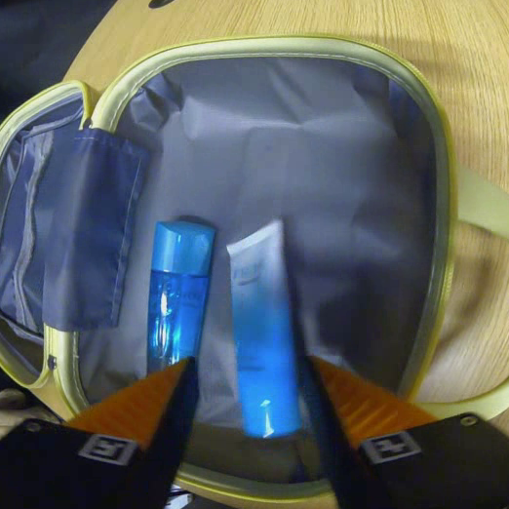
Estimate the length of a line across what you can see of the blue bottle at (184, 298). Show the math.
Physical size ≈ 3.8 cm
Edge pixels: (149, 295), (205, 300)
Apparent size = √((205 − 149)² + (300 − 295)²) = 56 px
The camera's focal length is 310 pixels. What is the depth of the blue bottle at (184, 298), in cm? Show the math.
Depth = focal length × physical size / apparent size = 310 × 3.8 / 56 = 21.0 cm
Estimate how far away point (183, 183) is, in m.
0.230
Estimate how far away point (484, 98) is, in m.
0.163
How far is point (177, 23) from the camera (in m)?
0.291
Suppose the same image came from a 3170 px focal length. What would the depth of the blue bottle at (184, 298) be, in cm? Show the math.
Depth = focal length × physical size / apparent size = 3170 × 3.8 / 56 = 215.1 cm
